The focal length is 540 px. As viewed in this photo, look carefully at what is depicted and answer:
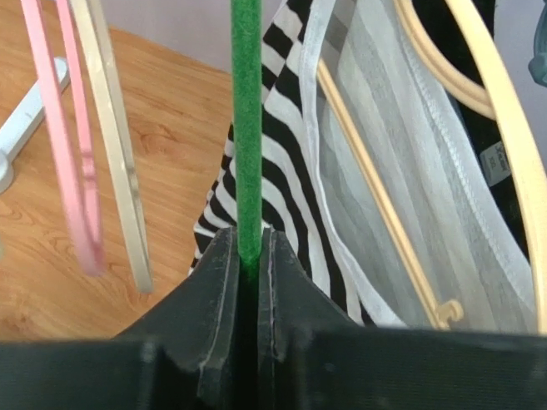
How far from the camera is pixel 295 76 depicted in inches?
13.51

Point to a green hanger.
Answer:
[245,69]

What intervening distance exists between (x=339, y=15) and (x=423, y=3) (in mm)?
63

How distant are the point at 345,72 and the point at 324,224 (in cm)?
9.9

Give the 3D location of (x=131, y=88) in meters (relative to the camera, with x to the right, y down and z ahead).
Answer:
(-0.198, -0.163, 0.736)

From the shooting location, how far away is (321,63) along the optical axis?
0.329 meters

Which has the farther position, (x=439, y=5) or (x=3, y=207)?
(x=3, y=207)

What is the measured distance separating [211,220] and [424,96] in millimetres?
260

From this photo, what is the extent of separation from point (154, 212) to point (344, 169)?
0.370 m

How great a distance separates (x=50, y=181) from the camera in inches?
25.77

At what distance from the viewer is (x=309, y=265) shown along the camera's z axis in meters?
0.389

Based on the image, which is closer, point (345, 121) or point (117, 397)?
point (117, 397)

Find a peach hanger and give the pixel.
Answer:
(510,133)

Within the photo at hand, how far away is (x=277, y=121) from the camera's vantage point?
1.229 feet

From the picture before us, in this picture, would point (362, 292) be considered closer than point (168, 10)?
Yes

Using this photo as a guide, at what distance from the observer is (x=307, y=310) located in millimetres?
89

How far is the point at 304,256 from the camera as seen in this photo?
1.304ft

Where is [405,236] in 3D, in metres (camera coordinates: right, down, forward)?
(0.069, 0.016, 0.286)

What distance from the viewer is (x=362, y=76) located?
319 millimetres
